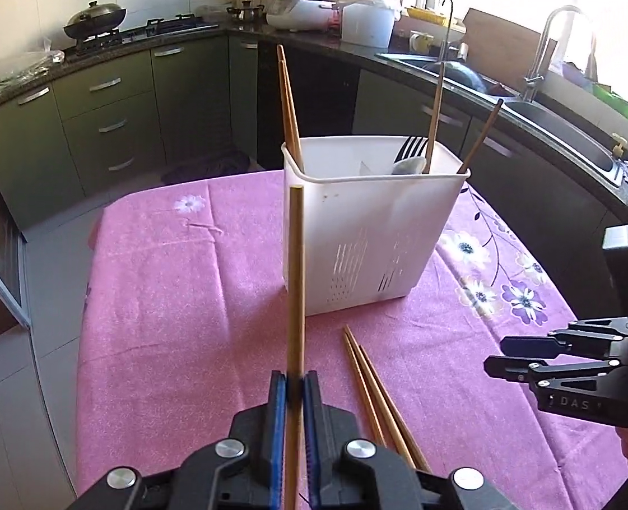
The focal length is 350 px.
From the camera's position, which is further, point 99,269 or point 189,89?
point 189,89

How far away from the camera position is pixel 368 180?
0.740 feet

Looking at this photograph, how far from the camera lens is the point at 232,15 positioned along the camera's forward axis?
1.584m

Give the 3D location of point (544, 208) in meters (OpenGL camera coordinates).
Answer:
(0.551, 0.127, -0.690)

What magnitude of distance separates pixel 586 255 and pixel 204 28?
174.7 cm

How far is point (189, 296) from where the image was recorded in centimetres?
33.3

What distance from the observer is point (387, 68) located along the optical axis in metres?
0.889

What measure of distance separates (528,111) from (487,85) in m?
0.163

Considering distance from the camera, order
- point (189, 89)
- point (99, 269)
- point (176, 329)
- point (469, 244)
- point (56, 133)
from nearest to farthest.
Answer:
1. point (176, 329)
2. point (99, 269)
3. point (469, 244)
4. point (56, 133)
5. point (189, 89)

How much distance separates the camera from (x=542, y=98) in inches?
38.13

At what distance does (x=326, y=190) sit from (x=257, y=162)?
164.3 centimetres

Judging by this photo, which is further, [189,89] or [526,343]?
[189,89]

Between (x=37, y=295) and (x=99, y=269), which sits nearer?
(x=99, y=269)

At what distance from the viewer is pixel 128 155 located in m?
1.510

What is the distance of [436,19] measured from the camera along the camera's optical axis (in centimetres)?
114.9

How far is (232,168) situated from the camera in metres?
1.816

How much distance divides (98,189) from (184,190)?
1.396 meters

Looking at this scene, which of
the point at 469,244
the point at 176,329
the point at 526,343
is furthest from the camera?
the point at 469,244

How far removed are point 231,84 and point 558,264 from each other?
1.645 m

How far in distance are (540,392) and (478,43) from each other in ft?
4.508

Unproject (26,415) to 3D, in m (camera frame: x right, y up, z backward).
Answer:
(-0.974, -0.509, -0.766)

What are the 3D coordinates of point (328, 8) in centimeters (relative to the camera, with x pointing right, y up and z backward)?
(8.1, 107.1, -121.2)

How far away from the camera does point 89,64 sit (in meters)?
1.087
